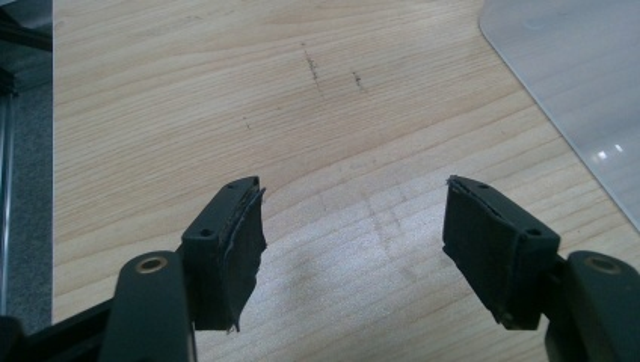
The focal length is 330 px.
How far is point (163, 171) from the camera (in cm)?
16.4
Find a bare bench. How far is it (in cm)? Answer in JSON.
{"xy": [227, 91], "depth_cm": 18.1}
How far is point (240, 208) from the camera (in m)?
0.084
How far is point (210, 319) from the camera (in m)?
0.072
